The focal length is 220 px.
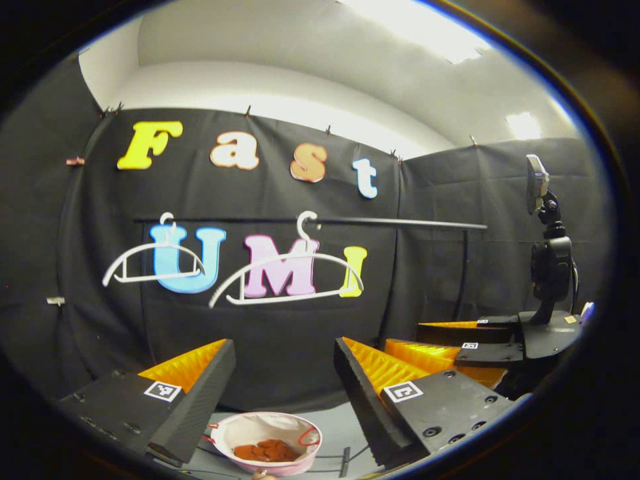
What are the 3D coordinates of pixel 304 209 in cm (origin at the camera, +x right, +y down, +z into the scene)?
(-7.4, -17.1, 102.3)

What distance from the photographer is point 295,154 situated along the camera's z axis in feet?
3.423

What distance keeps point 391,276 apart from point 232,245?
91.2 cm

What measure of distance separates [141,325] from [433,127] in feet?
11.549

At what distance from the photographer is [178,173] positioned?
74.8cm

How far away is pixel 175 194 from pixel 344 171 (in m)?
0.899

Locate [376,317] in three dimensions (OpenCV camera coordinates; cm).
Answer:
(34.0, 50.1, 113.2)

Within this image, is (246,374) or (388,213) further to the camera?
(388,213)

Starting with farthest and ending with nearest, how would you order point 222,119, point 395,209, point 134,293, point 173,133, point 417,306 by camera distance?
1. point 395,209
2. point 417,306
3. point 222,119
4. point 173,133
5. point 134,293

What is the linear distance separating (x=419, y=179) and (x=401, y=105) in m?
1.573

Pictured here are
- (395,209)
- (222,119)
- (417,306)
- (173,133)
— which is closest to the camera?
(173,133)

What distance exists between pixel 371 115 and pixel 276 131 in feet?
4.301

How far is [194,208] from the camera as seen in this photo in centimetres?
78.0

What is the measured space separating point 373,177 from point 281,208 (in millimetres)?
648

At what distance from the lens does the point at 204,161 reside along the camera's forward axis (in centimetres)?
81.4

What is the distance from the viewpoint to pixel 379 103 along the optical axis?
1848mm

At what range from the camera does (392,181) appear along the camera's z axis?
51.86 inches

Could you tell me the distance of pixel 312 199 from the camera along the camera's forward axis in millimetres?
1050

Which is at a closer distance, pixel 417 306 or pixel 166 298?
pixel 166 298

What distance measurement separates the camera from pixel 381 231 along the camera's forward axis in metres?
1.214

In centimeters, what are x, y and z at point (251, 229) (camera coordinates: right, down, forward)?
(-29.4, -5.5, 88.5)

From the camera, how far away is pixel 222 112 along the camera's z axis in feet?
2.889

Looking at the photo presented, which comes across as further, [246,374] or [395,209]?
[395,209]
